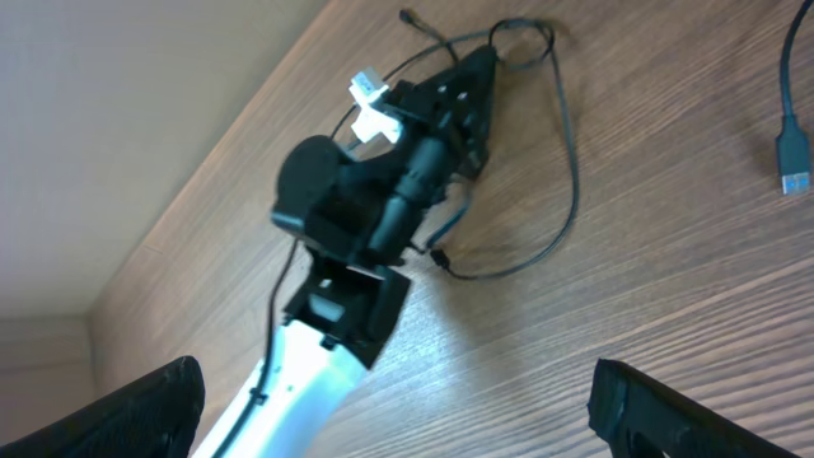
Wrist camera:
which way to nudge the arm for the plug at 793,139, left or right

right

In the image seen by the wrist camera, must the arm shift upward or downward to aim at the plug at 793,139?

up

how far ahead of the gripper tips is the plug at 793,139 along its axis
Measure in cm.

18.0

